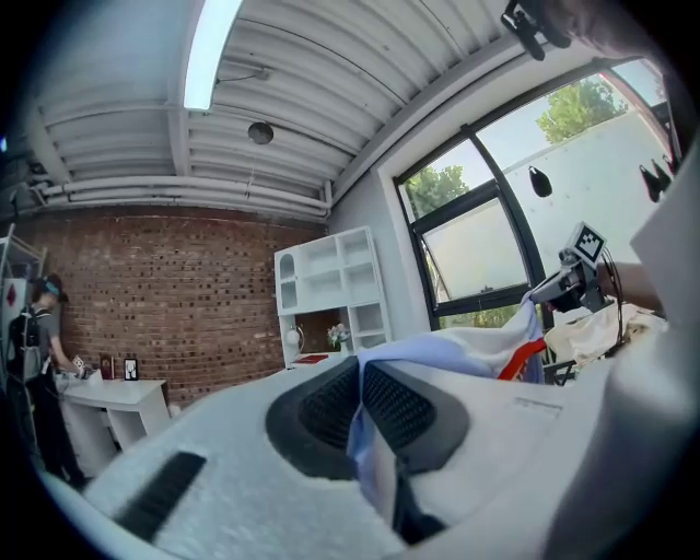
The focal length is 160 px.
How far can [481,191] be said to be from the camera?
3.386 ft

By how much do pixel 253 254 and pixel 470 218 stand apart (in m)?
2.212

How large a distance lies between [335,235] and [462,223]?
1158 mm

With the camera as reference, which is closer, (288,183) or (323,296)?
(323,296)

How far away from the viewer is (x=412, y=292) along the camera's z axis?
134.9cm

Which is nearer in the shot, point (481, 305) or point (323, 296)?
point (481, 305)

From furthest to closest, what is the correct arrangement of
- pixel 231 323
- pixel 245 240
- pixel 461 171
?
pixel 245 240
pixel 231 323
pixel 461 171

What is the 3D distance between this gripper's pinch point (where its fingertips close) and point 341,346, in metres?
1.370

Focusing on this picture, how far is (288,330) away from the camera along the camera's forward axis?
4.846 feet

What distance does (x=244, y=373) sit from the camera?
130.9 cm

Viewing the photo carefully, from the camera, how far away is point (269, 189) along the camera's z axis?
150.6cm

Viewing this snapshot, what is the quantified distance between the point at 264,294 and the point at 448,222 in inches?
78.74

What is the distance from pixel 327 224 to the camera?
7.891 ft

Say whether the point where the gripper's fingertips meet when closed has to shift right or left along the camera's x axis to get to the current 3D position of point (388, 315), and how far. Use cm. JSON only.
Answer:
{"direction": "right", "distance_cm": 30.6}

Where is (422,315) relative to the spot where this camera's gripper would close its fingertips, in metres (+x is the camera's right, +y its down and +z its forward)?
(0.581, 0.284, 1.251)

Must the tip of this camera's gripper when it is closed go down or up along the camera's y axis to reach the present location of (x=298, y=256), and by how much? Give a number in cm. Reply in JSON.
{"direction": "up", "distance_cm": 24.9}

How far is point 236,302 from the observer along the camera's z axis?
145.4cm

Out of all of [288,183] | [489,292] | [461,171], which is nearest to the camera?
[489,292]

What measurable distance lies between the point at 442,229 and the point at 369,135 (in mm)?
1238

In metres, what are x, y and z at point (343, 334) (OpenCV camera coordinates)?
(-0.094, 0.487, 1.356)

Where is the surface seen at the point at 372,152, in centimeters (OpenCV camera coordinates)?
(17.7, -127.7, 145.3)

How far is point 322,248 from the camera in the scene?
165.1 cm

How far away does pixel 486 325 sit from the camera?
115.5 cm

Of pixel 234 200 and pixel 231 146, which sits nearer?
pixel 231 146

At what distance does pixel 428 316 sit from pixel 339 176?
1941 mm

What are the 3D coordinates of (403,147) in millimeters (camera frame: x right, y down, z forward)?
(454, -1235, 1298)

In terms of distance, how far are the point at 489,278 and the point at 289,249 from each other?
182.2cm
